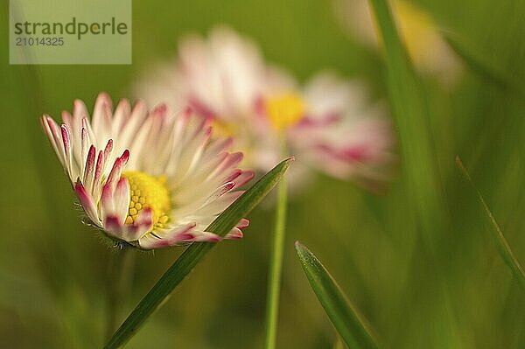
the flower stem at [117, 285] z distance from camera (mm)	139
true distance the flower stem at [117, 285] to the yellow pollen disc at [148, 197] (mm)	16
